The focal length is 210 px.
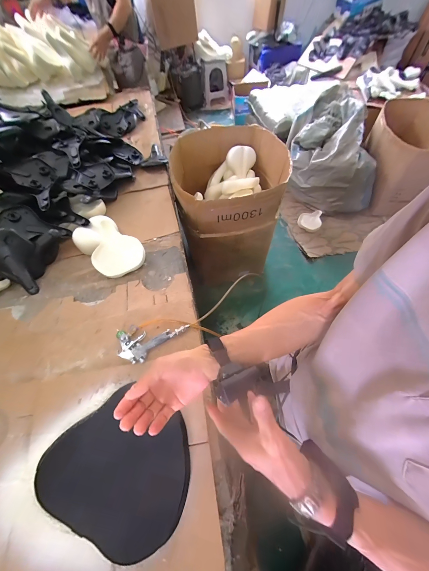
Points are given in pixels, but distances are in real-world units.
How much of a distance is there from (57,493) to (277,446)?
58.3 cm

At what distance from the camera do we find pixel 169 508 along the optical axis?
50.9 centimetres

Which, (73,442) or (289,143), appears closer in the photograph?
(73,442)

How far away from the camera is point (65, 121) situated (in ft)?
4.52

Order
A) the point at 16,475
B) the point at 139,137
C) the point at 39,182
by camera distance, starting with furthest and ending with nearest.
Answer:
the point at 139,137
the point at 39,182
the point at 16,475

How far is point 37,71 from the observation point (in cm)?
164.3

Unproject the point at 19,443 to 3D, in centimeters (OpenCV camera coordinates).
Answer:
(-53.0, 43.0, 57.8)

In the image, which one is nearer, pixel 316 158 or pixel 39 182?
pixel 39 182

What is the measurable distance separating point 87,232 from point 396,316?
108.0 cm

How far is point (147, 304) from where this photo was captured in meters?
0.77

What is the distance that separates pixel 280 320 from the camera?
368 millimetres

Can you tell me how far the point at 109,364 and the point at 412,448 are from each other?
2.339ft

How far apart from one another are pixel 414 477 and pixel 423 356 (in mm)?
145

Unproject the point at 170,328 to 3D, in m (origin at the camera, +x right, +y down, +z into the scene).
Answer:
(-0.151, 0.149, 0.732)

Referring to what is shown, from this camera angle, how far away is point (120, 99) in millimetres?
1645

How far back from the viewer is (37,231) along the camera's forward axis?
2.930ft

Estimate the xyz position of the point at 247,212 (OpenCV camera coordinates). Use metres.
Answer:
(0.170, -0.374, 1.080)

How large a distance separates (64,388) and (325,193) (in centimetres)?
215.1

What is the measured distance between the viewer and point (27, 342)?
713 mm

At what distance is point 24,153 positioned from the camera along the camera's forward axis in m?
1.11

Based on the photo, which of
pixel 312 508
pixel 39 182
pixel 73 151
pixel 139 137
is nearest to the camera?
pixel 312 508

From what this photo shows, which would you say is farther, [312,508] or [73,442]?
[73,442]
